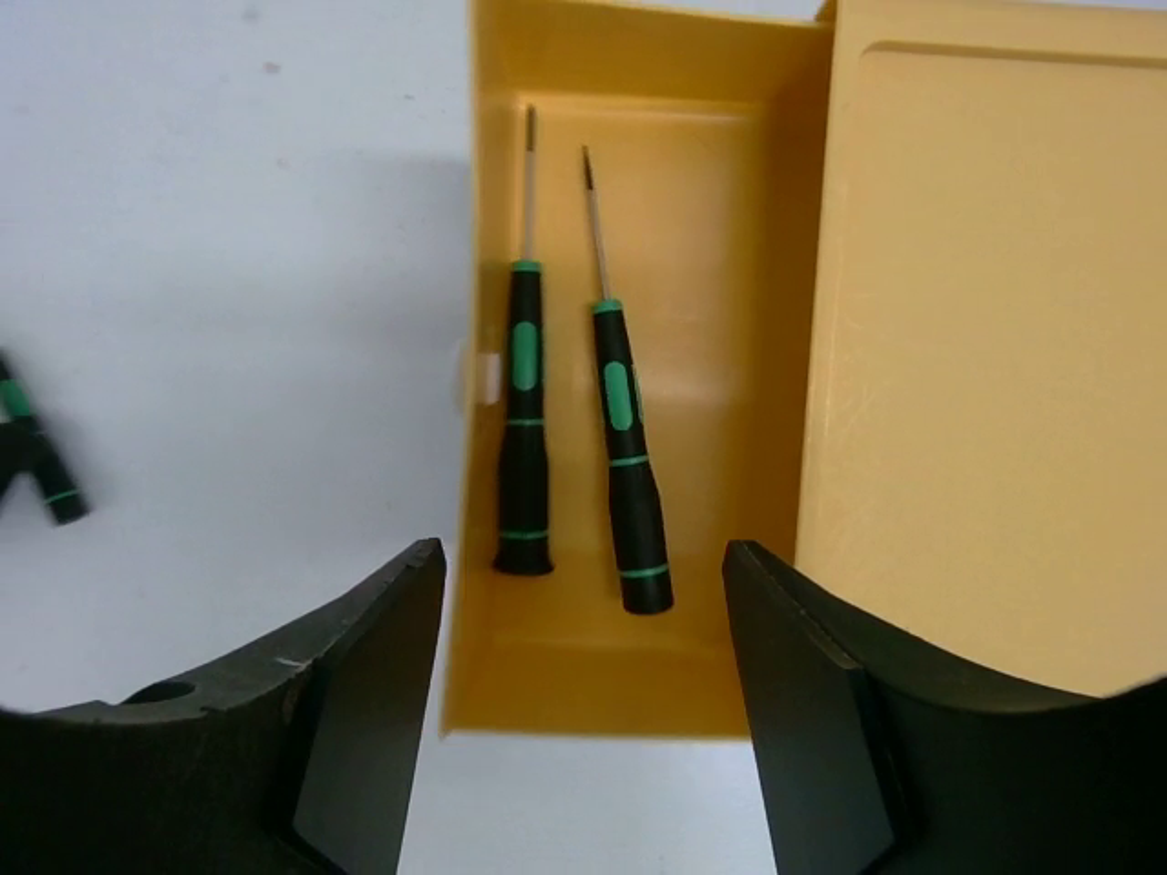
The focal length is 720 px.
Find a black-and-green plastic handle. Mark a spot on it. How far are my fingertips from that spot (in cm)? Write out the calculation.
Where the fingertips would meet: at (582, 555), depth ≈ 14.9 cm
Black-and-green plastic handle: at (633, 500), depth ≈ 22.1 cm
Forward = object depth − fingertip depth = 22.1 − 14.9 = 7.2 cm
Right of the fingertips ≈ 1.5 cm
Down from the fingertips ≈ -0.6 cm
Distance = √(forward² + right² + down²) = √(7.2² + 1.5² + (-0.6)²) = 7.4 cm
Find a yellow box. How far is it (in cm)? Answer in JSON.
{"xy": [908, 396], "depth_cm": 17.1}
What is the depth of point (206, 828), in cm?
6.0
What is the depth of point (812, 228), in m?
0.17
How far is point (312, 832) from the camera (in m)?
0.08
